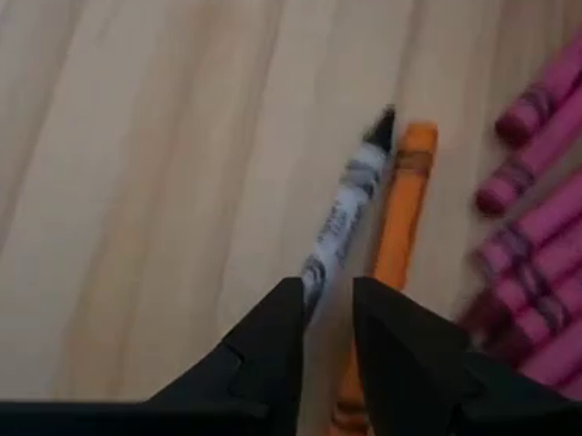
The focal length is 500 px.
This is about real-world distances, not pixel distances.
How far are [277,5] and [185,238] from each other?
0.229 feet

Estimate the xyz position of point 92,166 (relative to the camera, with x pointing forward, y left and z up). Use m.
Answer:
(0.130, 0.052, 0.013)

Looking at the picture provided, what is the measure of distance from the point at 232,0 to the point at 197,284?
7.9 cm

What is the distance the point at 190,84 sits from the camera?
0.442ft

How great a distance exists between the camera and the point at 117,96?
0.13 meters

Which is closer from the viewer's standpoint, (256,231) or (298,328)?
(298,328)

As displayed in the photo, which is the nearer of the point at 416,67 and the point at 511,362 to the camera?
the point at 511,362

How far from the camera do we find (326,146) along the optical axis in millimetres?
130

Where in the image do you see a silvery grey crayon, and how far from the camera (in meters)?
[339, 225], 0.121 meters

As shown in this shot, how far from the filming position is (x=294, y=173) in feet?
0.42

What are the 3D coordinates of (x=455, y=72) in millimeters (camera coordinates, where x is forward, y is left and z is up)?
(133, -44, 39)

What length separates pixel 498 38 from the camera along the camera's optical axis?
13.6 centimetres

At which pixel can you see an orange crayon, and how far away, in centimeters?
[390,233], 12.0 centimeters

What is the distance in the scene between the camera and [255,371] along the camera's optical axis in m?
0.06

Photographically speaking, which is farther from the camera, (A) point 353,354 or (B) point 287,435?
(A) point 353,354

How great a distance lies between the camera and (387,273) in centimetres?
11.8

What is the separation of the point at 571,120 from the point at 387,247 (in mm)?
57

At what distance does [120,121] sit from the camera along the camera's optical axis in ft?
0.44

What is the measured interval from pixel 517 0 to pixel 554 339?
0.09 metres
